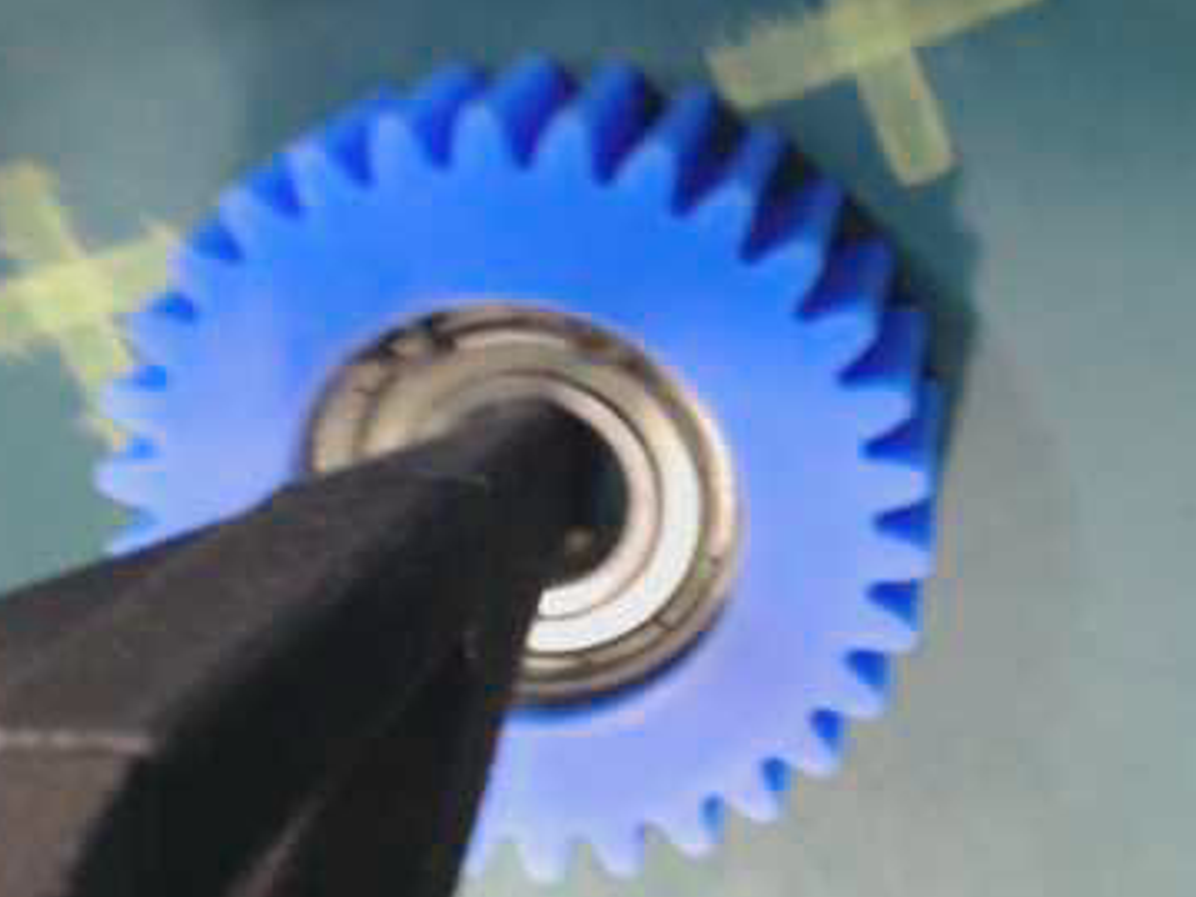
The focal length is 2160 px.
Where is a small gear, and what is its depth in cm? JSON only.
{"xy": [749, 333], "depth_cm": 15.9}
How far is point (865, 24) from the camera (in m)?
0.169
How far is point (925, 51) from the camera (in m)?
0.169
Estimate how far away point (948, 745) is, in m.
0.191
